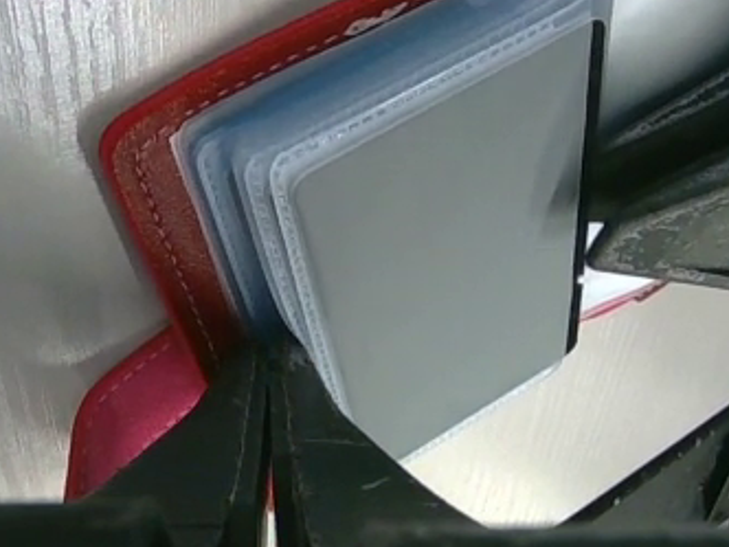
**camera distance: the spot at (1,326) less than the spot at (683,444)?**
yep

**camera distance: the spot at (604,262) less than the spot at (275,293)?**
nope

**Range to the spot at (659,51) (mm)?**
approximately 155 mm

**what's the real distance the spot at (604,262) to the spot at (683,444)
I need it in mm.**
approximately 246 mm

